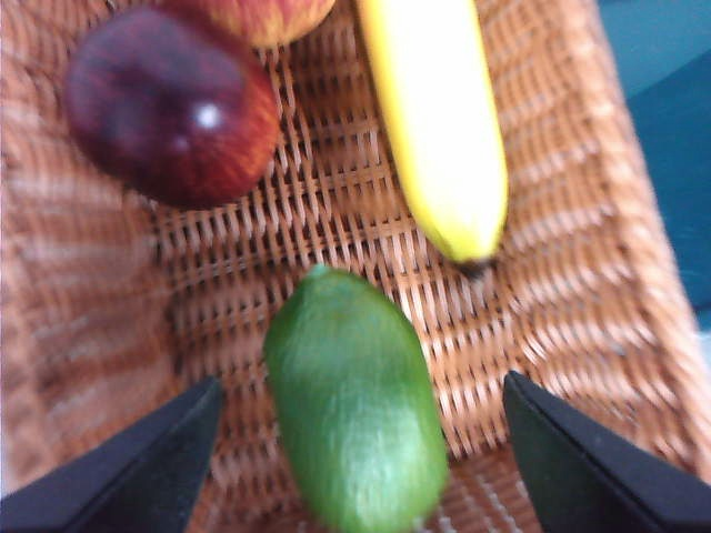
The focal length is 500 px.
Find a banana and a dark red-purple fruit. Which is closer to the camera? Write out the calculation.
Banana: pixel (437, 123), depth ≈ 17.8 cm
Dark red-purple fruit: pixel (170, 106), depth ≈ 14.7 cm
Depths: 14.7 < 17.8
Closer to the camera: dark red-purple fruit
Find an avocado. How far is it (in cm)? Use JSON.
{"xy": [354, 404], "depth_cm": 14.3}
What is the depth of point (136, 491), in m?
0.085
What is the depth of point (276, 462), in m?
0.197
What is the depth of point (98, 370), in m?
0.160
